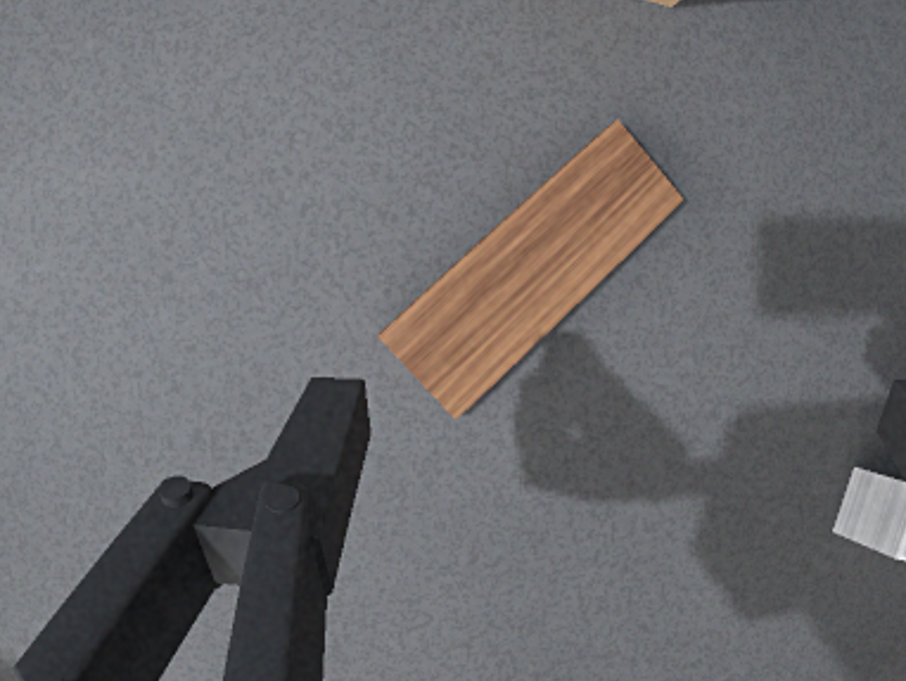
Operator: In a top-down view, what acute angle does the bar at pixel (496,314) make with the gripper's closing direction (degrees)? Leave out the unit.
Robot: 43
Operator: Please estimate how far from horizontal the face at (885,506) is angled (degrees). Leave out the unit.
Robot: 90
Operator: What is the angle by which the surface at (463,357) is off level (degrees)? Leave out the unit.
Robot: 0
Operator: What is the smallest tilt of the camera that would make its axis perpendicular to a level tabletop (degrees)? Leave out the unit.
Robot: 9
